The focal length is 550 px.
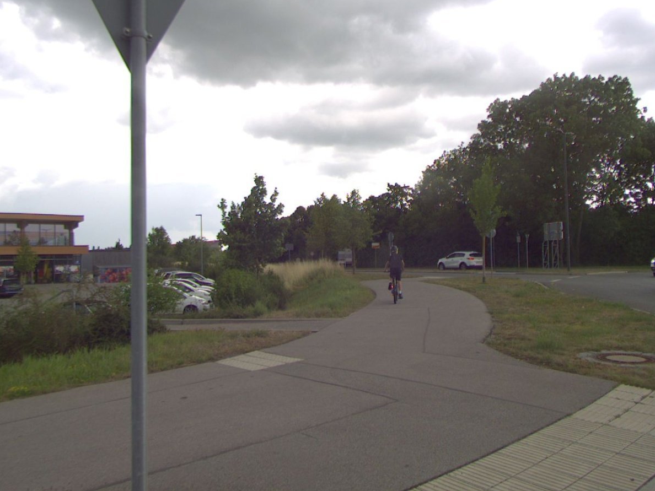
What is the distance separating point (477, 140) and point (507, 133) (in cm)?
379

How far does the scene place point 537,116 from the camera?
46495mm

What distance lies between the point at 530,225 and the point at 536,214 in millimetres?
6927

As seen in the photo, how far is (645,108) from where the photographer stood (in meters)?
47.4

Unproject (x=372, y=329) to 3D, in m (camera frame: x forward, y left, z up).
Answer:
(10.01, -0.82, -1.47)

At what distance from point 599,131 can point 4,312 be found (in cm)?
4295

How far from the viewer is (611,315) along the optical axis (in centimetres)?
1102

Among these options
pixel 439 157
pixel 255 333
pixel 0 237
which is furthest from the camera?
pixel 439 157

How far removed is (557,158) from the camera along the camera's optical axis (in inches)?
1841

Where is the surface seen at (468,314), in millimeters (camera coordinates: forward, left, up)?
(11760, -3006, -1408)

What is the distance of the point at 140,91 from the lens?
214cm

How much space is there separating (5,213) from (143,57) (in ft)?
231

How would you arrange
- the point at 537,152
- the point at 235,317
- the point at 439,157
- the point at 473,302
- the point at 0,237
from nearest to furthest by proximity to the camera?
the point at 235,317, the point at 473,302, the point at 537,152, the point at 0,237, the point at 439,157

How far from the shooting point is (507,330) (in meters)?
9.41

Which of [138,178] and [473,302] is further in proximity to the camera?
[473,302]

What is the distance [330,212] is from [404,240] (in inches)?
902

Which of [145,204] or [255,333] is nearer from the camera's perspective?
[145,204]

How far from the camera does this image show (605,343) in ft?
26.2

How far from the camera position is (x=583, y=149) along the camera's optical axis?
2035 inches

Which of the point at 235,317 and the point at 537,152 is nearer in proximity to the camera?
the point at 235,317

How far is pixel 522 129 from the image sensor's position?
47237mm

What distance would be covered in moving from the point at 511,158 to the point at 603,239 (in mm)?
10481

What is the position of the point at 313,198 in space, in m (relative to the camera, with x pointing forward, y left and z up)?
(46.85, 1.19, 3.85)
